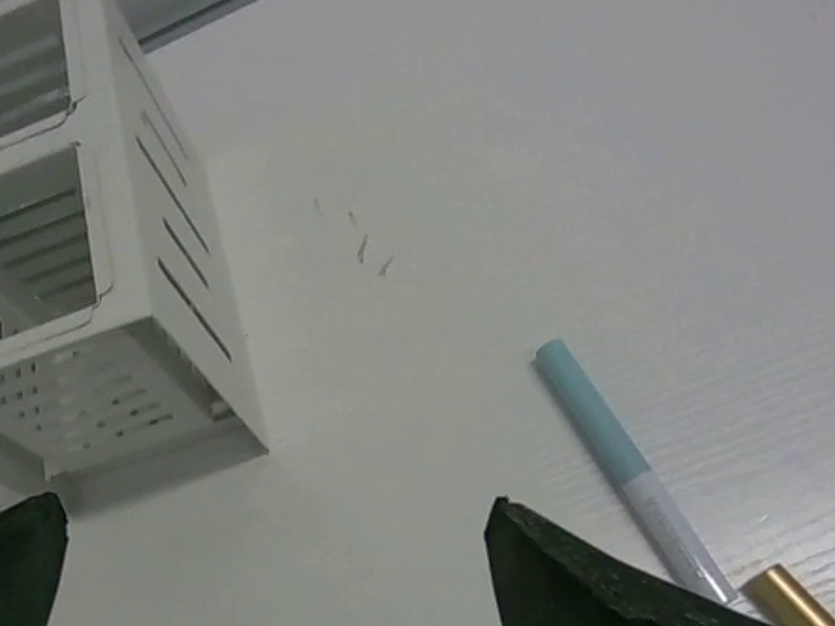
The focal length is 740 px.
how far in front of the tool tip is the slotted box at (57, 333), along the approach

About 3.6 in.

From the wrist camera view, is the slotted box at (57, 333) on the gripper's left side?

Yep

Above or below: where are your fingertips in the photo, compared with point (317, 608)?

Above.

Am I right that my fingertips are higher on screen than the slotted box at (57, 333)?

Nope.

